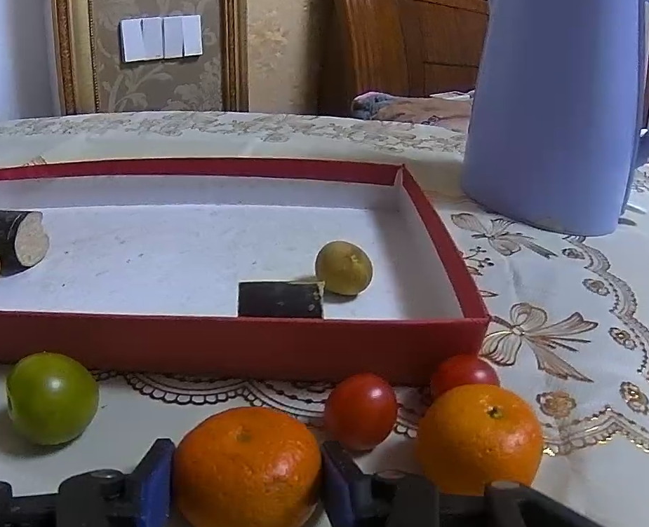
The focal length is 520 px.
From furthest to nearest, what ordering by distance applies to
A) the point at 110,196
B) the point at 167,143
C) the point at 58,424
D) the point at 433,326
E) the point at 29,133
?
1. the point at 29,133
2. the point at 167,143
3. the point at 110,196
4. the point at 433,326
5. the point at 58,424

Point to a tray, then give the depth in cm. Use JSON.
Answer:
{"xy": [150, 339], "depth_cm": 19.0}

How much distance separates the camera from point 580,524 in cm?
7.0

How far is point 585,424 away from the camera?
7.66 inches

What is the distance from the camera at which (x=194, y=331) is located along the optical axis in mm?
188

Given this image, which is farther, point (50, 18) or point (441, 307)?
point (50, 18)

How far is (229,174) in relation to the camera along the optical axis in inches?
14.20

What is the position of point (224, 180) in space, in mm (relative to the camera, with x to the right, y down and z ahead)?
(-69, -59, 361)

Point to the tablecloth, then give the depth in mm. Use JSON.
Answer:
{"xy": [613, 371], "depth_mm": 228}

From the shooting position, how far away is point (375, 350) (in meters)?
0.198

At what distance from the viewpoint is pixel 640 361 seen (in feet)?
0.778

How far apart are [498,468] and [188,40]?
1.075 meters

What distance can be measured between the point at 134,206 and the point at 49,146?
22.6 cm

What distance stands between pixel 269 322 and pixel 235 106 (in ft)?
3.432

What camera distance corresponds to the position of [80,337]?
7.43 inches

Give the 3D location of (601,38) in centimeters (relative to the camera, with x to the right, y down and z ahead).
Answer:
(21.5, -17.4, 33.2)

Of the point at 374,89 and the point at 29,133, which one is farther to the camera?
the point at 374,89

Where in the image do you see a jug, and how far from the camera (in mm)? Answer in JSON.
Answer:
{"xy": [553, 83], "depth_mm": 356}

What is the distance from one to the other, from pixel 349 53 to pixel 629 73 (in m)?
0.940

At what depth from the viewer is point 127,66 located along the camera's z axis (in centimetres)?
95.9
